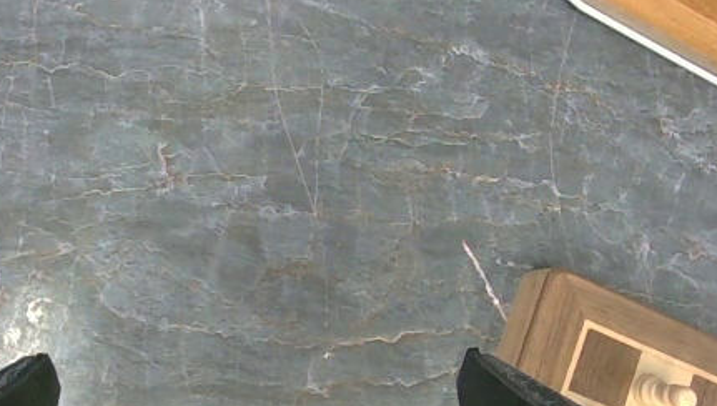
### distance camera the spot at pixel (390, 318)
I need it in mm. Roughly is fine.
340 millimetres

### What's the distance to the spot at pixel (676, 248) from the camera position? I need it in mm. Roughly is fine.
397 millimetres

### From the camera's point of view, which is nearer: the spot at pixel (561, 92) or the spot at pixel (138, 45)?
the spot at pixel (138, 45)

### How far off is the spot at pixel (210, 59) from whoever took this picture? I need it in mm. Roughly is fine.
332 millimetres

### For this image, determine the depth of the spot at pixel (478, 321). I need it in mm. Roughly is fine.
354 millimetres

